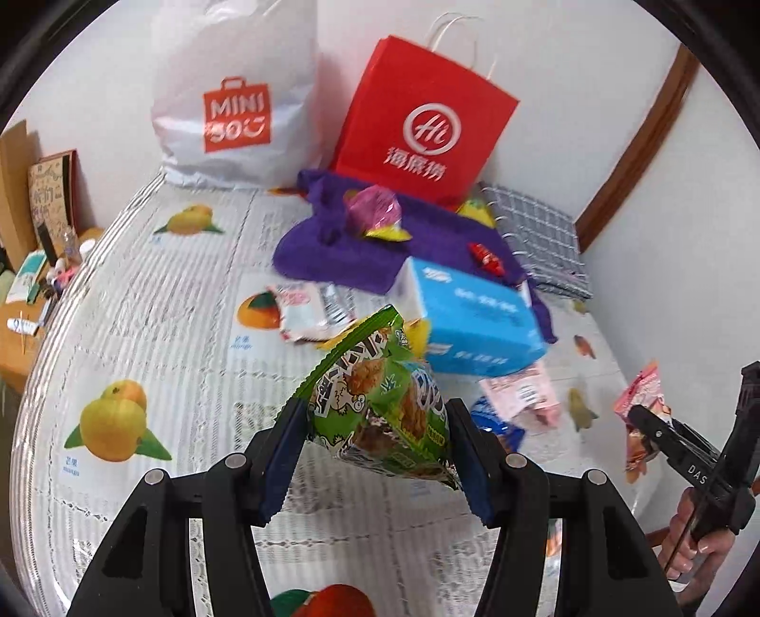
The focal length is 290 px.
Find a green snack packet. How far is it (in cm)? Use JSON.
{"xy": [375, 401], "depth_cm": 8.5}
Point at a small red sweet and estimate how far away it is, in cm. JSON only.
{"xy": [489, 262], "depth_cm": 41.8}
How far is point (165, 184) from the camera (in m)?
0.301
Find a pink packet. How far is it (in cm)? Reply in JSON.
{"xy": [526, 388], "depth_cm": 26.4}
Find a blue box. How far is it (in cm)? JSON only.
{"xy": [484, 328], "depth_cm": 24.0}
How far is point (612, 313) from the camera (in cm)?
58.6
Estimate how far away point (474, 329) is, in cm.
23.6
